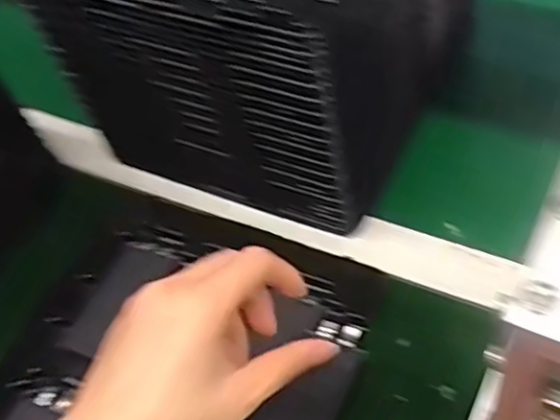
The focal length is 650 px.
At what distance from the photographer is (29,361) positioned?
18.00 inches

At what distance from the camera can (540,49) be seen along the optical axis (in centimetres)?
59.9

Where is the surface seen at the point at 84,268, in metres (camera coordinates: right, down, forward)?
(-0.134, 0.041, 0.489)

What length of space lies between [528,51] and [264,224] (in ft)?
1.050

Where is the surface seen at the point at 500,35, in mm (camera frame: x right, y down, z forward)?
(208, -164, 591)

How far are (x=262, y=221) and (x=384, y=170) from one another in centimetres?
9.8

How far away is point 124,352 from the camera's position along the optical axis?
0.308 m

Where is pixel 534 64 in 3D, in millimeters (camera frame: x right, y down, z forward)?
(247, -141, 604)

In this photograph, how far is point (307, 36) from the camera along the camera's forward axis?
1.117 feet

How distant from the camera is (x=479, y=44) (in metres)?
0.592

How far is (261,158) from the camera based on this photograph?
0.450m

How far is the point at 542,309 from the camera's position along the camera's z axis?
15.7 centimetres

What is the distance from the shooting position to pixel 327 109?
0.376 meters

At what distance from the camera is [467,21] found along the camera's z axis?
1.893 ft
